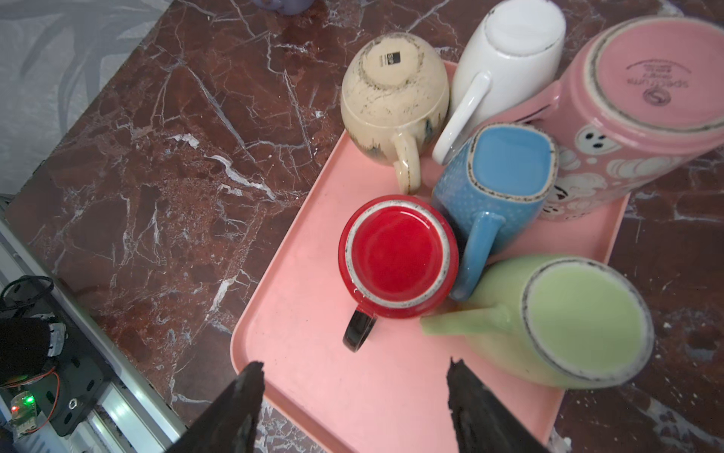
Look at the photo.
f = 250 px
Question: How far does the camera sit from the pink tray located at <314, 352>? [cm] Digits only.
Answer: 24.7

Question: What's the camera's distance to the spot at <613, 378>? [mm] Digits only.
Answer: 120

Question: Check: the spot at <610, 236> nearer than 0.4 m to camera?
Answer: Yep

